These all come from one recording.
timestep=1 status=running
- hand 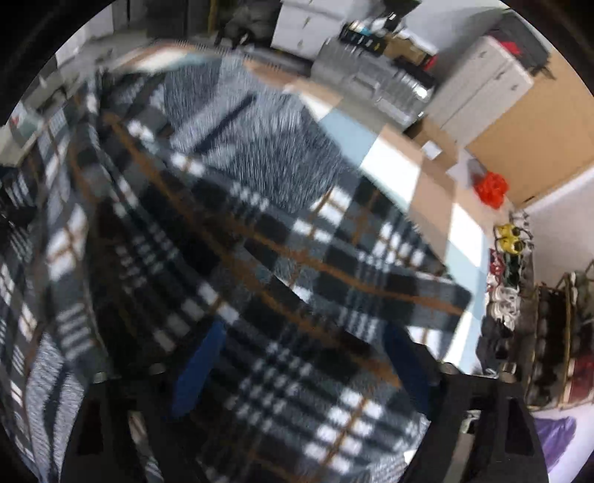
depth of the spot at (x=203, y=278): 4.3 inches.
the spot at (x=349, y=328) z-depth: 4.8 inches.
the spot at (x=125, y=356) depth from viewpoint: 3.3 inches.
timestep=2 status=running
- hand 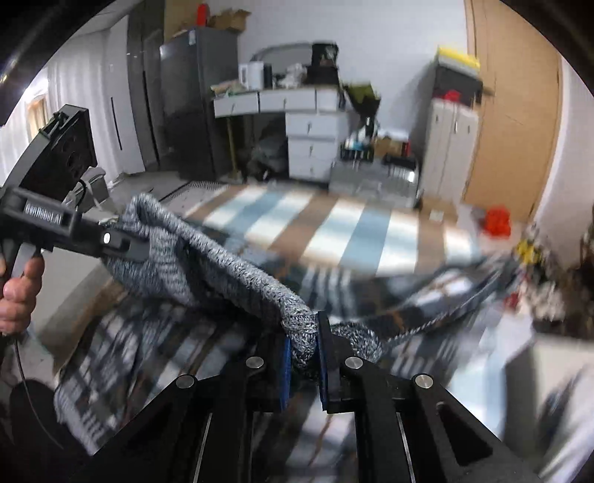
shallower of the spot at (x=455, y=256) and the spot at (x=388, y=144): The spot at (x=455, y=256).
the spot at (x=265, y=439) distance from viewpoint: 6.0 inches.
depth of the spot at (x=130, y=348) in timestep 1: 3.4 inches.
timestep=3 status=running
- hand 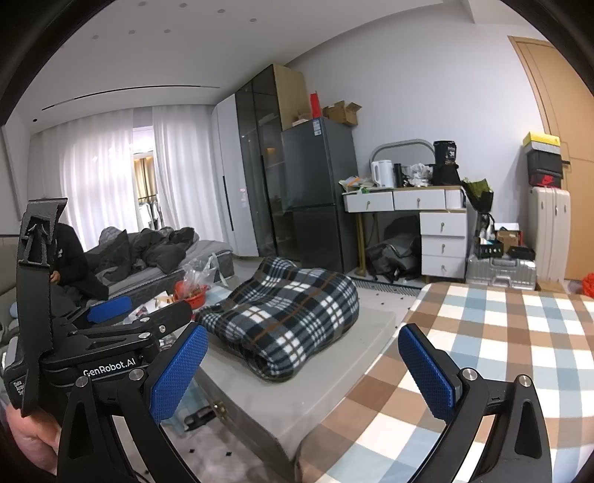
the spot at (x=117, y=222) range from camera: 75.4 inches.
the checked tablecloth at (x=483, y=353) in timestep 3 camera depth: 11.8 inches.
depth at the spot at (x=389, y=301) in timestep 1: 5.2 inches.
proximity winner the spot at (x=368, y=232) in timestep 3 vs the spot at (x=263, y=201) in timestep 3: The spot at (x=368, y=232) in timestep 3.
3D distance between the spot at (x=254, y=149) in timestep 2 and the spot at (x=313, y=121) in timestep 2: 20.4 inches.
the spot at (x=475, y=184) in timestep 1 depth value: 39.6 inches.
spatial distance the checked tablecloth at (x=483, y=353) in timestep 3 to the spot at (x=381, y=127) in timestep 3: 74.4 inches.
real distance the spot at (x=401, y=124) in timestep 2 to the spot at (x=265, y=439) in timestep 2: 66.9 inches.
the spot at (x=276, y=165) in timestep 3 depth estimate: 80.6 inches.
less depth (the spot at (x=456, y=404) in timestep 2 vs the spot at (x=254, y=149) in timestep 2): The spot at (x=456, y=404) in timestep 2.
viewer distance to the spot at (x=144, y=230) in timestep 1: 4.1 inches.
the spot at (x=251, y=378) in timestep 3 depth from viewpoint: 11.4 inches.
